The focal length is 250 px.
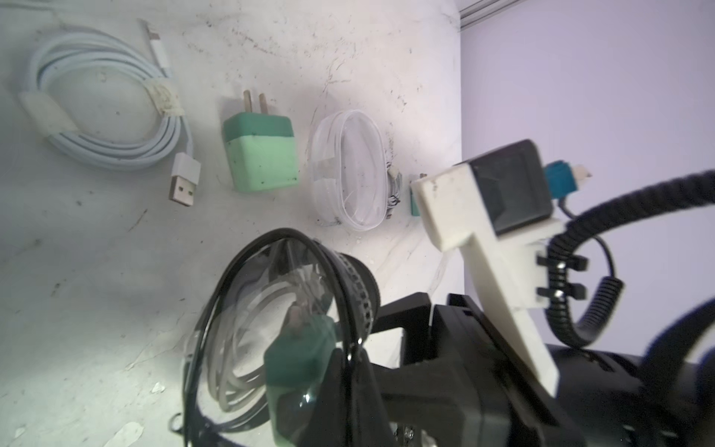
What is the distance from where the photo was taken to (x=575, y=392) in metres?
0.105

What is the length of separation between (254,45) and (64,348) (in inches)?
7.87

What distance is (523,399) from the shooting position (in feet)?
0.296

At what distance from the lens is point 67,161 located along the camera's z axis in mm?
114

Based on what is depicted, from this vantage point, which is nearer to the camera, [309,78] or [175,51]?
[175,51]

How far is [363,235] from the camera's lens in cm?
29.4

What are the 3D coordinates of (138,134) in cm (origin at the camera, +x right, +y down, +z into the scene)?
(-11.4, -4.3, 13.4)

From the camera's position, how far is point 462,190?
3.88 inches

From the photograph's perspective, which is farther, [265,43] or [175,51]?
[265,43]

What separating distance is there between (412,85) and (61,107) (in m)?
0.402

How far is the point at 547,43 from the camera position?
1.847 ft

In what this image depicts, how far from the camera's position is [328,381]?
6.9cm

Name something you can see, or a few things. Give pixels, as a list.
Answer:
- open clear case (278, 309)
- loose cable (104, 112)

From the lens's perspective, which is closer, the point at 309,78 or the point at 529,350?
the point at 529,350

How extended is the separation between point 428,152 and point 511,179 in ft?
1.245

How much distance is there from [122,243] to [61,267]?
0.88 inches

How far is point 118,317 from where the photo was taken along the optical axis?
127 mm

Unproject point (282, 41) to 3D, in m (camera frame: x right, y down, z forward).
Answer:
(-0.057, -0.138, 0.208)
